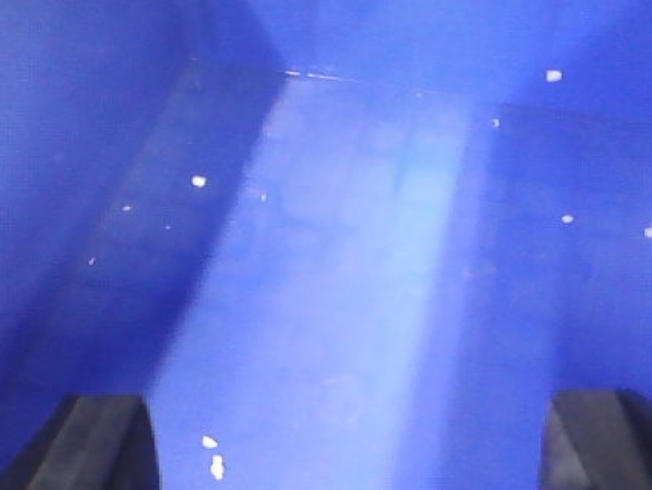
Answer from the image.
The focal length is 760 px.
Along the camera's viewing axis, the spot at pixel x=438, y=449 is 32 centimeters out.
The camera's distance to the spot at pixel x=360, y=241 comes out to 39 centimeters.
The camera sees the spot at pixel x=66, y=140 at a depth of 36 centimeters.
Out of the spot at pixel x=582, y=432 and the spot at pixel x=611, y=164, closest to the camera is the spot at pixel x=582, y=432.
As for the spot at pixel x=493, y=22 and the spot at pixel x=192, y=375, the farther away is the spot at pixel x=493, y=22.
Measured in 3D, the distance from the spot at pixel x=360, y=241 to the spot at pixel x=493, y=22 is 14 centimeters.
